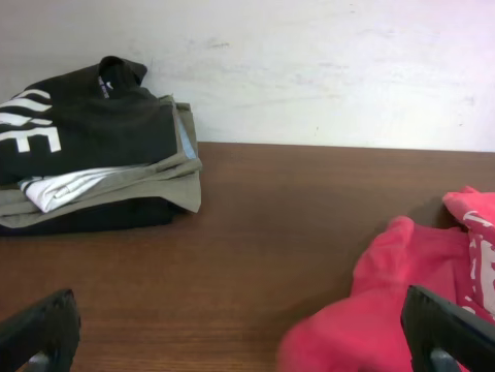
The separation between the fingertips and the fabric at (x=85, y=122) measures 40 centimetres.
